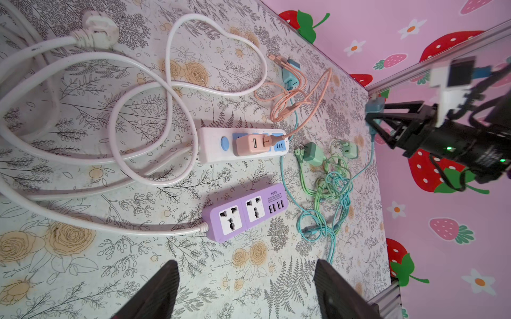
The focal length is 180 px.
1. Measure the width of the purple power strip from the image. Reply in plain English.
Best guess: 0.05 metres.
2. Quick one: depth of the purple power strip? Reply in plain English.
Maybe 0.27 metres.
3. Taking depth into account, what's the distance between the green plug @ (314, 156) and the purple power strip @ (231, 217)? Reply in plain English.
~0.26 metres
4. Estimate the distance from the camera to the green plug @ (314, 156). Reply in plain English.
I'd estimate 0.43 metres.
